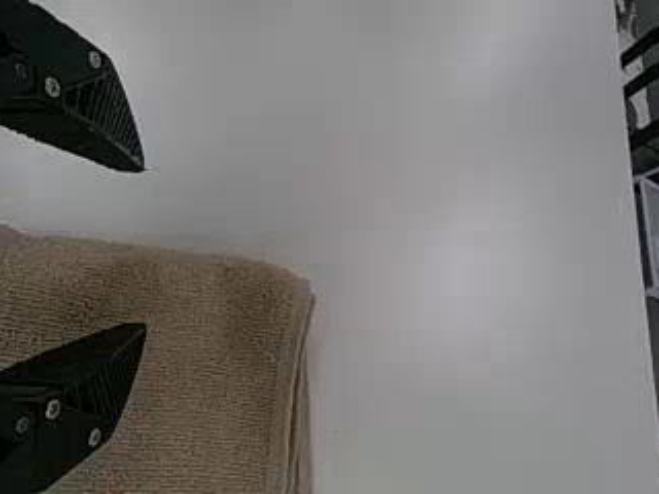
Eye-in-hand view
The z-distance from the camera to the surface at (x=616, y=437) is 32 centimetres.
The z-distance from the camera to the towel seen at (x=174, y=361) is 22 centimetres.
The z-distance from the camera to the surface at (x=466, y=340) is 31 centimetres.
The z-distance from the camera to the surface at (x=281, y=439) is 22 centimetres.
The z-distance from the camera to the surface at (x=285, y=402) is 22 centimetres.
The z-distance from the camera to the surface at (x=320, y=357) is 26 centimetres.
